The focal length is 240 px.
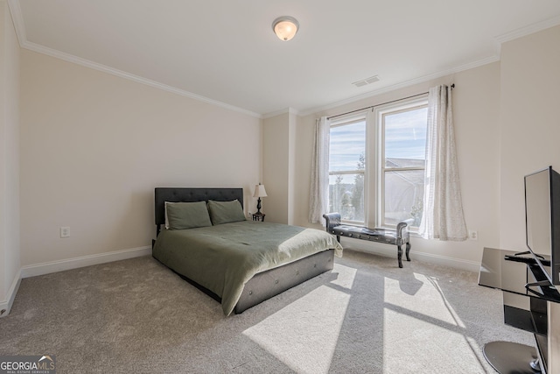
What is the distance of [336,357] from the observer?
155 cm

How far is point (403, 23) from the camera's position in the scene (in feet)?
7.61

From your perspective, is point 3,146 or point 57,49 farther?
point 57,49

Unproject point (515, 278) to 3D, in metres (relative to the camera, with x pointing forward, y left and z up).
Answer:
(1.42, -1.42, -0.55)

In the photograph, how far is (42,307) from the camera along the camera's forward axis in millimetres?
2086

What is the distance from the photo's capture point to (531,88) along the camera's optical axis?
241cm

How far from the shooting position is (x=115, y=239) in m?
3.37

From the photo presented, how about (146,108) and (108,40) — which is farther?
(146,108)

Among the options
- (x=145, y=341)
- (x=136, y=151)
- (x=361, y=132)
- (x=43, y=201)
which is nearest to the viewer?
(x=145, y=341)

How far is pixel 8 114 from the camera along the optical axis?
210 cm

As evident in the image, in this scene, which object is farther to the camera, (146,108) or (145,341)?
(146,108)

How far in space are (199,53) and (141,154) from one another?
1.75 m

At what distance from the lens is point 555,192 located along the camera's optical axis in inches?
45.4

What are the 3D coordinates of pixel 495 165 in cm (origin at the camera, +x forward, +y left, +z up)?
(292, -268, 27)

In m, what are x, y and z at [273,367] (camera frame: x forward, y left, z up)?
(1.46, 0.04, -1.12)

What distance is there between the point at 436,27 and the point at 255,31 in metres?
1.84

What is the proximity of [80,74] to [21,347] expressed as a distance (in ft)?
10.0

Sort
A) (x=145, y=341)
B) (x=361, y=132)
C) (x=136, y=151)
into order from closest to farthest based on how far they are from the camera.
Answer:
(x=145, y=341), (x=136, y=151), (x=361, y=132)

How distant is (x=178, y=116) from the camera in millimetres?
3992

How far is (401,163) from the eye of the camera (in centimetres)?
380

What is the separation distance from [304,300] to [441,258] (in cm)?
229

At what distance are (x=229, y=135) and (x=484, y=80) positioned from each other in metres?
4.03

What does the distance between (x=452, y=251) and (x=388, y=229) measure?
88cm
